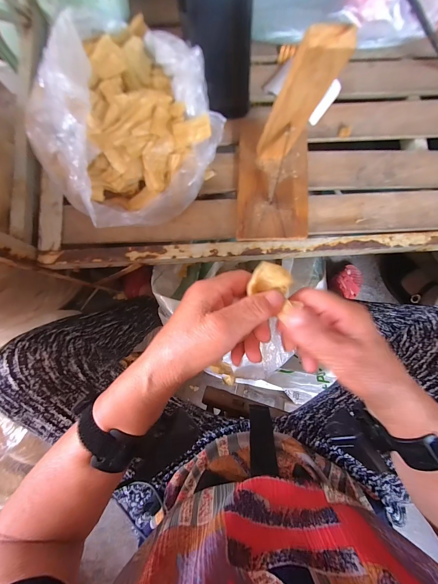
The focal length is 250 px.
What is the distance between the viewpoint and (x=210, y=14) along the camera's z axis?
29.9cm

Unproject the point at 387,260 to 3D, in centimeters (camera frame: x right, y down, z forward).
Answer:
(48.4, -9.0, 71.9)

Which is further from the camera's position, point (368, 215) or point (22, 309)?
point (22, 309)

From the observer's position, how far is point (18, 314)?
1.476 feet

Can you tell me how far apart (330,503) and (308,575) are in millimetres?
84

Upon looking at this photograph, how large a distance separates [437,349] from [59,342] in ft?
1.65

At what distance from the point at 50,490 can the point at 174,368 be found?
5.42 inches

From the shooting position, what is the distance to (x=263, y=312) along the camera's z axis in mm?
194

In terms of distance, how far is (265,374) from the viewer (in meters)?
0.40

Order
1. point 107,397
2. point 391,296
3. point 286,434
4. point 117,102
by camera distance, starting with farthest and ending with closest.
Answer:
point 391,296, point 286,434, point 117,102, point 107,397

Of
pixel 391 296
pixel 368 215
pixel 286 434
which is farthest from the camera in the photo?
pixel 391 296

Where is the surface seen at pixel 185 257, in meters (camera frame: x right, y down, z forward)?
(-0.048, -0.050, 0.366)

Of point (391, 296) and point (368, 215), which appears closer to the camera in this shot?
point (368, 215)

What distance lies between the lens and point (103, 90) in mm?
299

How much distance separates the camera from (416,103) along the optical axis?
0.41 m

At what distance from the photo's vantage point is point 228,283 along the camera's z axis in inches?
8.27

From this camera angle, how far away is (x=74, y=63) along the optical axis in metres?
0.29

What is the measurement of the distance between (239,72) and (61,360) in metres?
0.45

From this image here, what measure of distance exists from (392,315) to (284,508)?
35.0cm

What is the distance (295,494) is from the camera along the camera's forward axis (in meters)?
0.25

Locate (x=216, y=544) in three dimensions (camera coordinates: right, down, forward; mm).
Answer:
(-2, 192, 190)

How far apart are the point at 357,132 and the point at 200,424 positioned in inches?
19.70

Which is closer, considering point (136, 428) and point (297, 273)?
point (136, 428)
